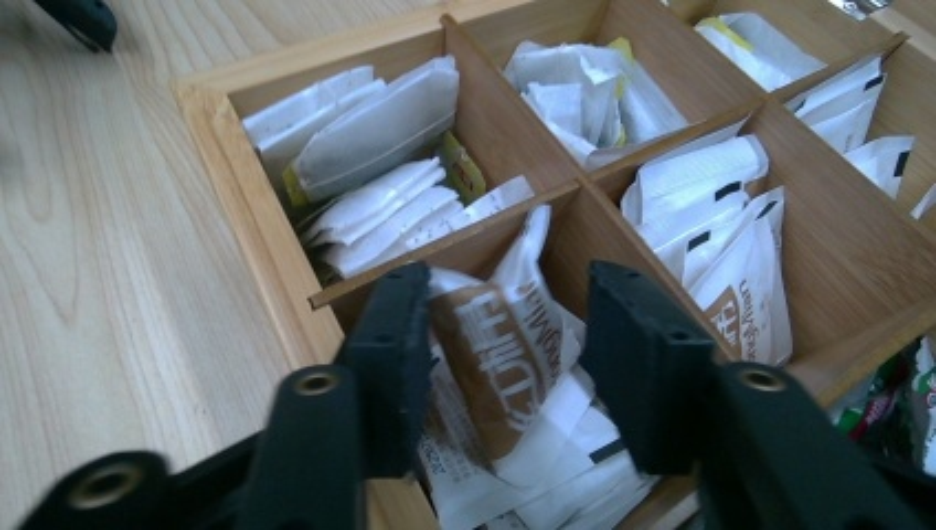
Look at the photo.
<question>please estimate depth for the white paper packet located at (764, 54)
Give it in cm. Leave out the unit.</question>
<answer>19.2</answer>
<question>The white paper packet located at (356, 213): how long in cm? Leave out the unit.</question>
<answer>4.4</answer>
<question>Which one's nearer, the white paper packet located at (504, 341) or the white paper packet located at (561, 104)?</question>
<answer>white paper packet located at (504, 341)</answer>
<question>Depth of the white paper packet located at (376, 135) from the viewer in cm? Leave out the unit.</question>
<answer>14.2</answer>
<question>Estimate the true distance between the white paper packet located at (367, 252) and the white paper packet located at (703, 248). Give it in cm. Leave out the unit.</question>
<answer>9.1</answer>
